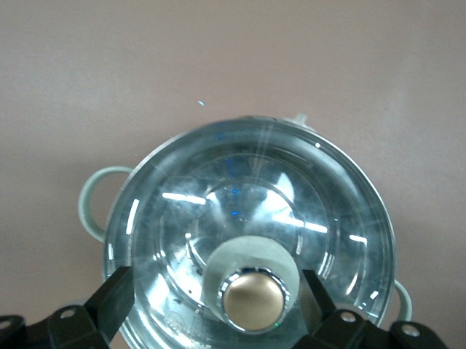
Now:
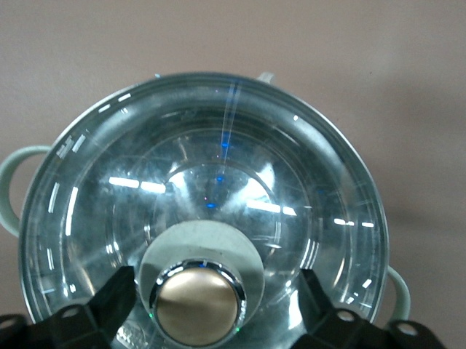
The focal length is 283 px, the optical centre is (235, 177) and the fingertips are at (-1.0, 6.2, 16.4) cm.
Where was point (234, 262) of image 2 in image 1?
[277, 269]
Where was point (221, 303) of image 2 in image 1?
[272, 299]
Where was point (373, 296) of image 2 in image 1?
[381, 305]
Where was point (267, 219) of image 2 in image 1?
[292, 232]
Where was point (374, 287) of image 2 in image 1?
[382, 298]
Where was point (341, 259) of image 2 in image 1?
[355, 270]
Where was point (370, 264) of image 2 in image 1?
[379, 277]
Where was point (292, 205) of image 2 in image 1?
[313, 221]
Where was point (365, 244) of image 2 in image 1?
[376, 260]
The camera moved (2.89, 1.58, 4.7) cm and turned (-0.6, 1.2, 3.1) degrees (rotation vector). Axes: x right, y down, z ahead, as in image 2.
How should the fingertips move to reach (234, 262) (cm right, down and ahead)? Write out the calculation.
Same point in image 1: (277, 269)
Lens distortion: small
Without the rotation = (277, 269) rotated by (0.6, -1.2, -3.1) degrees = (276, 263)
Shift in x = 276 - 234 = 42 px
Pixels from centre = 276 - 235 = 41 px
Depth = (focal length * move right - pixels from centre * move ahead) / shift = (283 * 2.89 - 41 * 4.7) / 42 = (817.87 - 192.7) / 42 = 625.17 / 42 = 14.9 cm
Right of the camera = (x - centre x) * depth / focal length = (234 - 235) * 14.9 / 283 = -0.1 cm
Down from the camera = (y - centre y) * depth / focal length = (262 - 177) * 14.9 / 283 = 4.5 cm
From the fingertips = (right, down, depth) - fingertips = (-0.1, 4.5, 14.9) - (-1.0, 6.2, 16.4) = (0.9, -1.7, -1.5) cm
Between the fingers? no
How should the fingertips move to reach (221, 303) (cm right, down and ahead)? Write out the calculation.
Same point in image 1: (272, 299)
Lens distortion: small
Without the rotation = (272, 299) rotated by (0.6, -1.2, -3.1) degrees = (272, 293)
Shift in x = 272 - 221 = 51 px
Pixels from centre = 272 - 235 = 37 px
Depth = (focal length * move right - pixels from centre * move ahead) / shift = (283 * 2.89 - 37 * 4.7) / 51 = (817.87 - 173.9) / 51 = 643.97 / 51 = 12.6 cm
Right of the camera = (x - centre x) * depth / focal length = (221 - 235) * 12.6 / 283 = -0.6 cm
Down from the camera = (y - centre y) * depth / focal length = (303 - 177) * 12.6 / 283 = 5.6 cm
From the fingertips = (right, down, depth) - fingertips = (-0.6, 5.6, 12.6) - (-1.0, 6.2, 16.4) = (0.4, -0.6, -3.8) cm
Between the fingers? maybe
